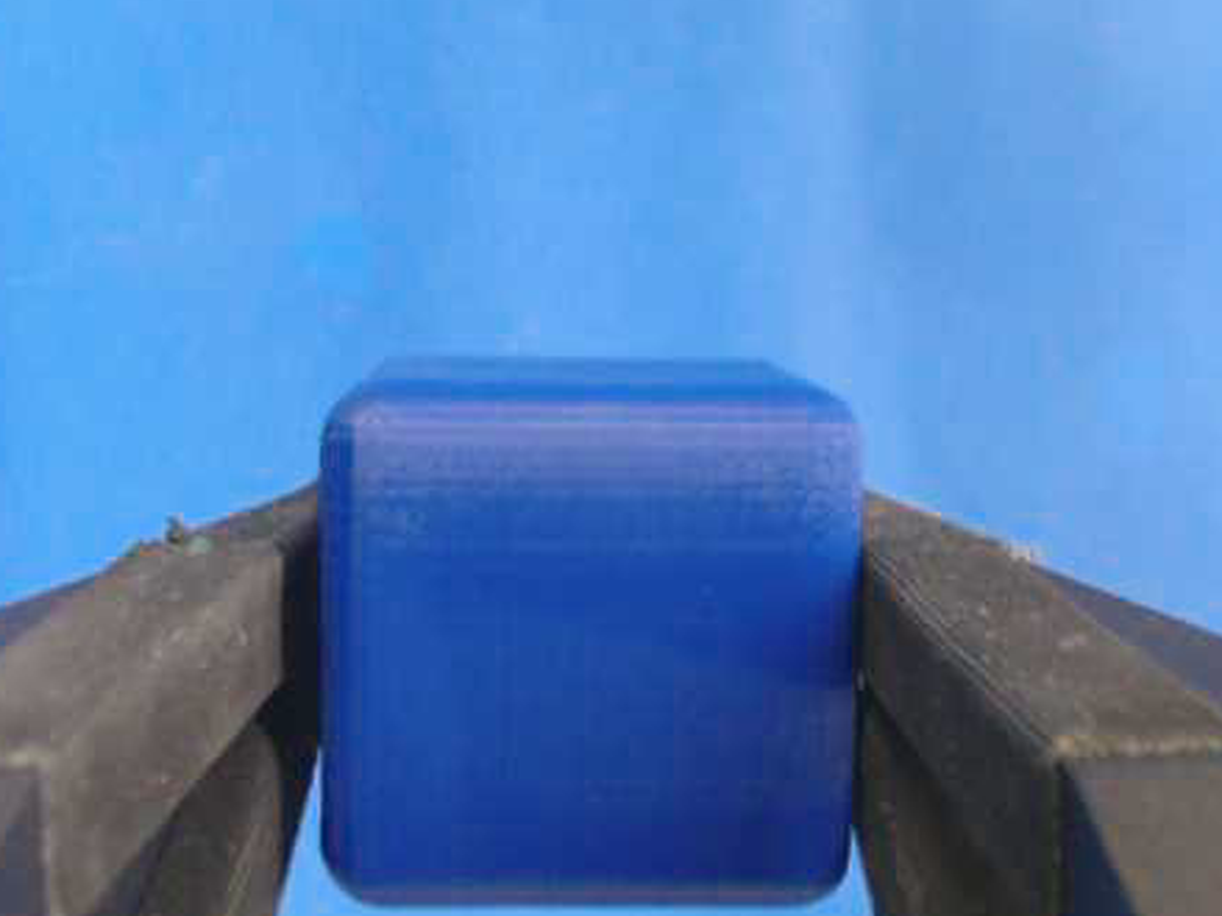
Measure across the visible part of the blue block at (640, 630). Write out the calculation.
Physical size: about 3.9 cm
Edges: (321, 630), (853, 630)
Size in pixels = 853 - 321 = 532 px
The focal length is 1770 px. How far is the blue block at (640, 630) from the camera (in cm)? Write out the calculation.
Depth = focal length * physical size / size in pixels = 1770 * 3.9 / 532 = 13.0 cm
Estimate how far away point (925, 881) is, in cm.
12.9
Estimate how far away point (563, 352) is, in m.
0.274
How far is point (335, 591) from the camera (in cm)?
12.8
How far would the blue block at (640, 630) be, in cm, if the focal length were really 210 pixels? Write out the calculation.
Depth = focal length * physical size / size in pixels = 210 * 3.9 / 532 = 1.5 cm
